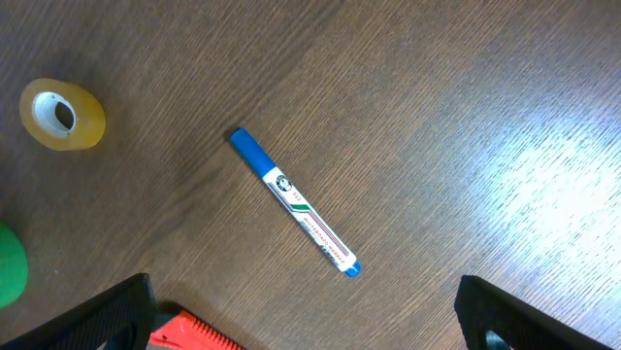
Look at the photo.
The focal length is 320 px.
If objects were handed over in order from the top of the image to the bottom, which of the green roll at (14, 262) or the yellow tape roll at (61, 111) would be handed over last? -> the green roll
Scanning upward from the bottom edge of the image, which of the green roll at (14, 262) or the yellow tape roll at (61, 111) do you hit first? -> the green roll
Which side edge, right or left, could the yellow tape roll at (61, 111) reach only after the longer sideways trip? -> right
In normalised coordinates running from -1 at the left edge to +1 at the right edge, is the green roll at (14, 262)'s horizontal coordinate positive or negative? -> negative
